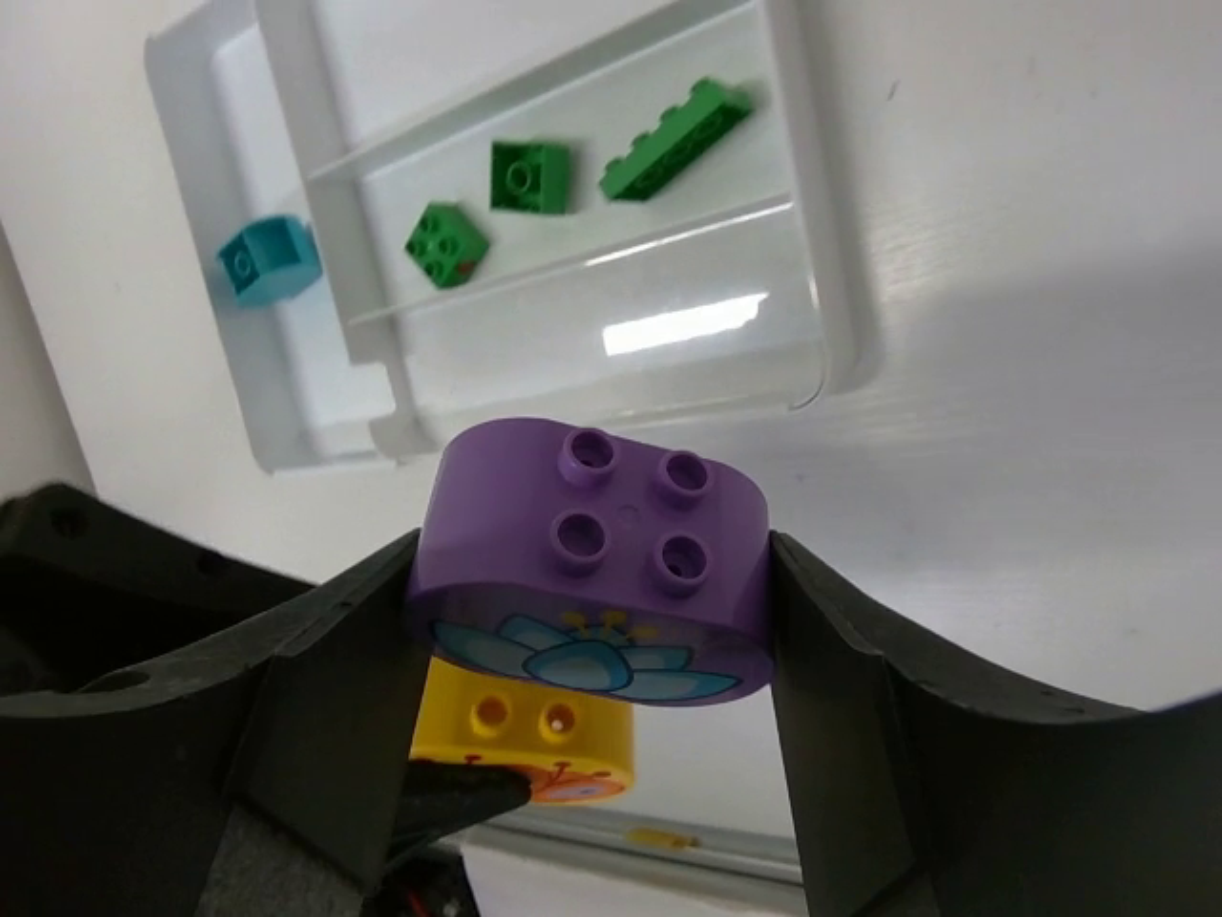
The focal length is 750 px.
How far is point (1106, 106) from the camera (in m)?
0.252
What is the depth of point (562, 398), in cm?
39.2
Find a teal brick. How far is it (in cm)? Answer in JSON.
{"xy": [268, 260], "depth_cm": 42.9}
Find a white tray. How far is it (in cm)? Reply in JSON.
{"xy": [825, 287], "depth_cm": 30.6}
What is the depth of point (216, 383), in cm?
55.3
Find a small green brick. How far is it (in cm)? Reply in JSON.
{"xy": [529, 174], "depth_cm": 34.2}
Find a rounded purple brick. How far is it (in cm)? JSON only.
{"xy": [592, 554], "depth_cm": 11.4}
